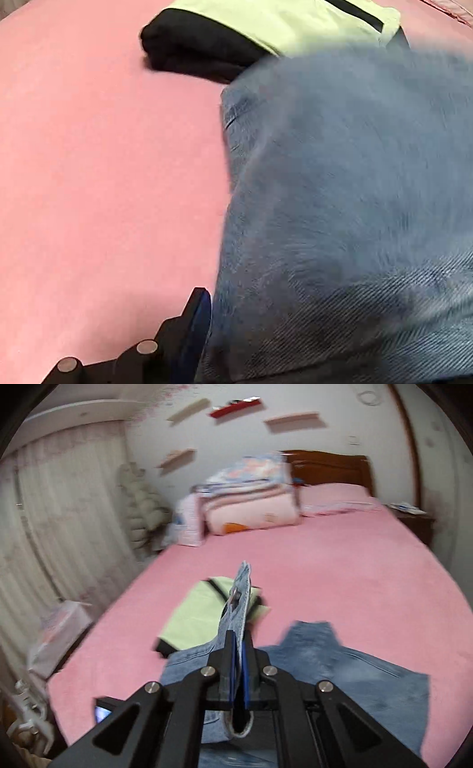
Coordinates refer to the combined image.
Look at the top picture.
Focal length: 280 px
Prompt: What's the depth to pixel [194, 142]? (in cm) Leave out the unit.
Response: 21.2

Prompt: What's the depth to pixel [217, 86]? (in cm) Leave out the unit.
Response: 25.1

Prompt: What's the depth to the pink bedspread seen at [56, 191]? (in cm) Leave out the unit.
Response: 18.2

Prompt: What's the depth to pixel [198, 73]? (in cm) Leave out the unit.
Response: 25.8

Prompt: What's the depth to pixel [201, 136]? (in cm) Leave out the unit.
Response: 21.6

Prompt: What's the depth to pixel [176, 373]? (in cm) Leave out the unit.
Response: 6.3

